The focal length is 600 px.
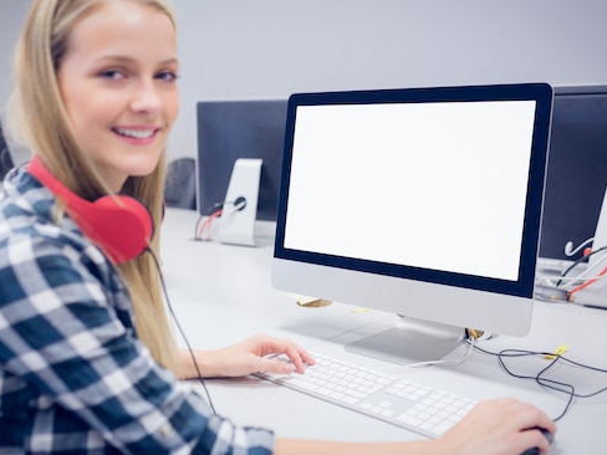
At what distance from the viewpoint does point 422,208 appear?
1.01 m

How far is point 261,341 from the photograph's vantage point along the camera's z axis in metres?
1.00

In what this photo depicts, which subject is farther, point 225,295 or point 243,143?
point 243,143

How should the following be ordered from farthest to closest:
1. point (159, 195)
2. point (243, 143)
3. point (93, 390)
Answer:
point (243, 143) → point (159, 195) → point (93, 390)

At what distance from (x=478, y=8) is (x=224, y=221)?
1.70m

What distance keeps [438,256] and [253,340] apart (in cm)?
33

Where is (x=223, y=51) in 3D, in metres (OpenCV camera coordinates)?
(-0.51, -1.12, 3.77)

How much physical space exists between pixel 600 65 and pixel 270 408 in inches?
93.1

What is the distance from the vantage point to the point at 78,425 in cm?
61

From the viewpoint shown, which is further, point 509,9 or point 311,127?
point 509,9

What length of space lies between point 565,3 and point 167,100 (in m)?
2.37

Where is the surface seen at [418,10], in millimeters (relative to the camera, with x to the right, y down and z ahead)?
(567, -1072, 2972)

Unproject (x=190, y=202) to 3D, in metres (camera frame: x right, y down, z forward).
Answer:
(-0.52, -0.12, 2.77)

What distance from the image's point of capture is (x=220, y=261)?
5.65 ft

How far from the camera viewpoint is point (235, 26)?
368 centimetres

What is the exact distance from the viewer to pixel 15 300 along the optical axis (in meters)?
0.57

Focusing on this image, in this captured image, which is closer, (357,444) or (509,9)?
(357,444)

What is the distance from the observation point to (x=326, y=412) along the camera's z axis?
842mm

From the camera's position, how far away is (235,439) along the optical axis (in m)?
0.64

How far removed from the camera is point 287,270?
116cm

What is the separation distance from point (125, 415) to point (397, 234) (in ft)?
1.92

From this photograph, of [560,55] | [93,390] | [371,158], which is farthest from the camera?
[560,55]

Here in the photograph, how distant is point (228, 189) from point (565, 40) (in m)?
1.69
